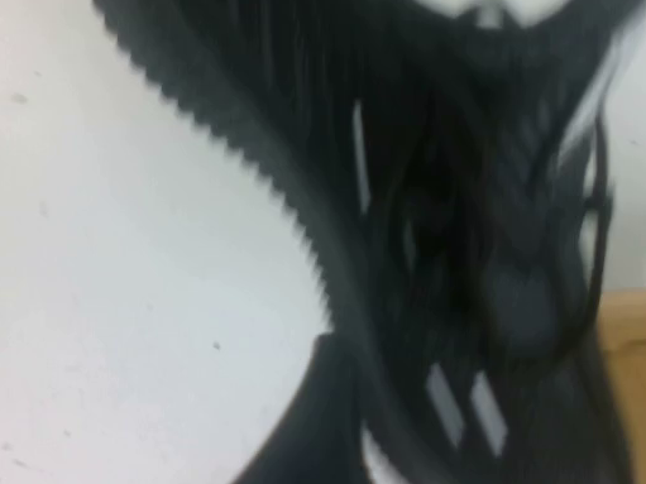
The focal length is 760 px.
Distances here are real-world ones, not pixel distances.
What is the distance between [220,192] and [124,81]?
103 mm

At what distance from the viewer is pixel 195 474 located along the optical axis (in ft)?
1.400

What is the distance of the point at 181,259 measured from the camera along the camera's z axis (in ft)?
1.556

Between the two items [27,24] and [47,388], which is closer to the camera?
[47,388]

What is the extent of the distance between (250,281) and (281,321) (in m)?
0.032

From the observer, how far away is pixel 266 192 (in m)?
0.512

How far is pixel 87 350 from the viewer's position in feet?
1.426

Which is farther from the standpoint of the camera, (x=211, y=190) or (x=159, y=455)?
(x=211, y=190)

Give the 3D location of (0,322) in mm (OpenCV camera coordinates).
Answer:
(-183, 46, 427)

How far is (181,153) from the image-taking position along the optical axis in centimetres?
50.6

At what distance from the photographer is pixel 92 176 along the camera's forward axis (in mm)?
479

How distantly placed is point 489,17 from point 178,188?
1.014 feet

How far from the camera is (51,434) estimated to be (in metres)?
0.411

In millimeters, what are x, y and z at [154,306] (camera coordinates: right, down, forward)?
(-102, 39, 457)

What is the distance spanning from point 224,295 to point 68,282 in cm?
9.4

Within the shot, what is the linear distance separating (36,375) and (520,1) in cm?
48.5

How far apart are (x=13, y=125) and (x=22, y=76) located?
3.8 centimetres

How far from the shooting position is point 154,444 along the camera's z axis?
0.426 metres

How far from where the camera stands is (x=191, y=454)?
43.0 cm

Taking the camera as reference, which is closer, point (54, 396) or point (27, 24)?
point (54, 396)

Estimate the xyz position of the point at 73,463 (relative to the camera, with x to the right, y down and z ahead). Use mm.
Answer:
(-135, 120, 409)
